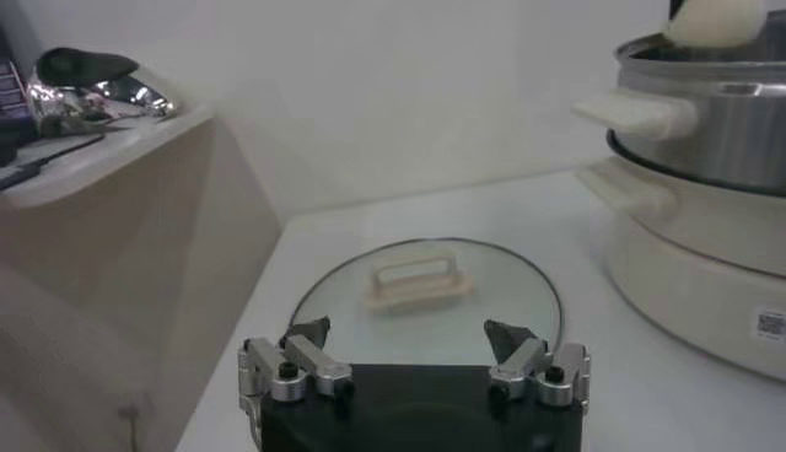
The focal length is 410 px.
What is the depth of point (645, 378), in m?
0.31
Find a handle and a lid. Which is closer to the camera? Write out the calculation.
Handle: at (653, 117), depth: about 25.4 cm
Lid: at (408, 300), depth: about 40.3 cm
Depths: 25.4 < 40.3
Answer: handle
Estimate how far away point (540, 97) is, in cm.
62.2
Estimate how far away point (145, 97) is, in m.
0.55
